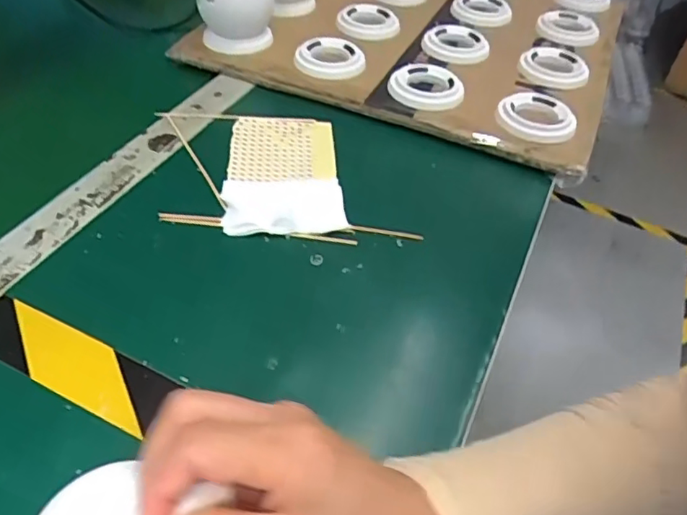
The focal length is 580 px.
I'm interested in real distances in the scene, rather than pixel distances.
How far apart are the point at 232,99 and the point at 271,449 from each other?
45.4cm

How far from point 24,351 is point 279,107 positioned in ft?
1.19

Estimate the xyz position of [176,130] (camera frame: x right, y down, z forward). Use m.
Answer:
(-0.151, -0.115, 0.515)

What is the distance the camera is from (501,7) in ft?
2.59

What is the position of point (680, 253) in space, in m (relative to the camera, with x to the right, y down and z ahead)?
(1.134, -0.013, 2.001)

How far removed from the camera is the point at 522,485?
256 mm

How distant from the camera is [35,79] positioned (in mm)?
715

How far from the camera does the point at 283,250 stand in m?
0.42

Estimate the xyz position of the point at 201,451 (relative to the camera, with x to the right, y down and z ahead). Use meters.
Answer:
(-0.048, 0.066, 0.194)

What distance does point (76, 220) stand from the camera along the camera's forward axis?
425 millimetres

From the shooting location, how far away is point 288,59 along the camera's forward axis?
0.60m

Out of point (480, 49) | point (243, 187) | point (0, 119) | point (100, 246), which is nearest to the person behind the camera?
point (100, 246)

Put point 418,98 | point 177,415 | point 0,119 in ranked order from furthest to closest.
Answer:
point 0,119
point 418,98
point 177,415

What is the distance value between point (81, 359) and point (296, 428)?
0.20 metres

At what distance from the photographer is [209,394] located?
0.718 ft

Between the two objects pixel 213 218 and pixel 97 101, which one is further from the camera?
pixel 97 101

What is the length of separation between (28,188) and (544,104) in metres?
0.70

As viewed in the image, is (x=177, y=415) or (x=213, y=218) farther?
(x=213, y=218)

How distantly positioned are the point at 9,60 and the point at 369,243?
1.859 feet

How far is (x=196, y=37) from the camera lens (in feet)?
2.04

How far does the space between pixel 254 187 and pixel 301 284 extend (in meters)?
0.10

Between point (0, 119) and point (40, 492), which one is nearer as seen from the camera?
point (40, 492)

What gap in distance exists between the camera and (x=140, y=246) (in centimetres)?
41.4
